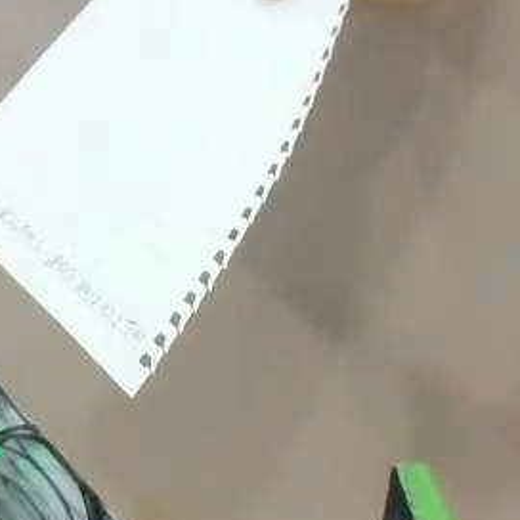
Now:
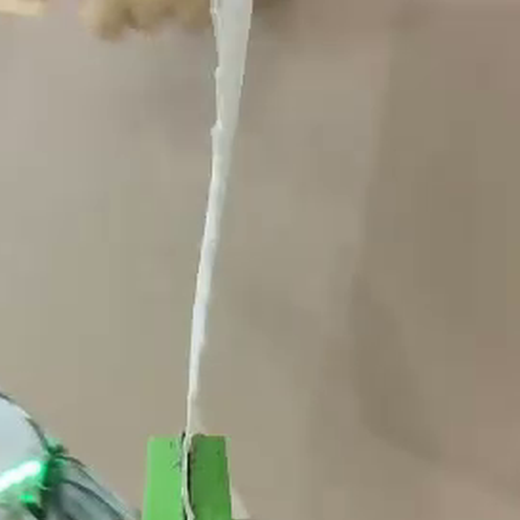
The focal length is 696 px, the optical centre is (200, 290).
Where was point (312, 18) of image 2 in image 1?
[453, 47]
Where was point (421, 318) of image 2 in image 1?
[499, 348]
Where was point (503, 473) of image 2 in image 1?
out of view
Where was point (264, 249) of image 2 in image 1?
[345, 254]
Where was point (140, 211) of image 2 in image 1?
hidden
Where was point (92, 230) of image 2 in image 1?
hidden
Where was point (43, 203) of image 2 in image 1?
hidden
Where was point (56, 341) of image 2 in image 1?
hidden
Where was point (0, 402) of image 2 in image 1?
out of view
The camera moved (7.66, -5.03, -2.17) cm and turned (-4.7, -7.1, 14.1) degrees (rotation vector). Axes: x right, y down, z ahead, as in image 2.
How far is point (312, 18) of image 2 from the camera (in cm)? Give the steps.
Match in image 1: (453, 47)
Lens distortion: too large to triangulate
Depth by eye ≈ 32.3 cm
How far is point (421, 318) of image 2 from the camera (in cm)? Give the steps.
Match in image 1: (499, 348)
Lens distortion: too large to triangulate
Depth by eye ≈ 31.3 cm
